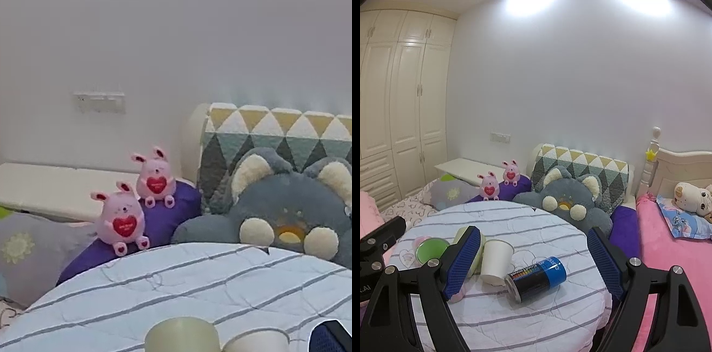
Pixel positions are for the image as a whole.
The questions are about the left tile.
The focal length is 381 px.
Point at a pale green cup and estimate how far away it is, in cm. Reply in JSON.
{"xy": [182, 342], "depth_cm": 33.1}
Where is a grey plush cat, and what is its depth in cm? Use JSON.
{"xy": [288, 217], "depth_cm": 96.1}
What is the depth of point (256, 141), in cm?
111.0
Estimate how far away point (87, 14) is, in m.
1.348
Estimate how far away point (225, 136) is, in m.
1.153
